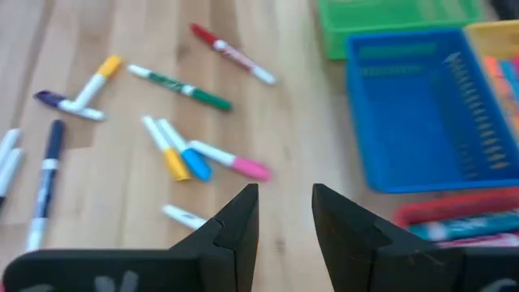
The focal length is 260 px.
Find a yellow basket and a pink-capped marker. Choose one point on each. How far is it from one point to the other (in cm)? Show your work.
Yellow basket: at (492, 36), depth ~ 25.4 cm
Pink-capped marker: at (251, 169), depth ~ 25.2 cm
Gap in the image plane ~ 26.7 cm
Depth gap = 25.4 - 25.2 = 0.2 cm
Straight-line distance = sqrt(gap in the image plane**2 + depth gap**2) = sqrt(26.7**2 + 0.2**2) = 26.7 cm
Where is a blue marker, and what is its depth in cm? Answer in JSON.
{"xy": [199, 167], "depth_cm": 25.6}
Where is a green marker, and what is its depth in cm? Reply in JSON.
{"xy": [168, 82], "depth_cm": 29.9}
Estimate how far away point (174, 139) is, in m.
0.269
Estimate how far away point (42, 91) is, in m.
0.300
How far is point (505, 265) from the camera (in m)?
0.035
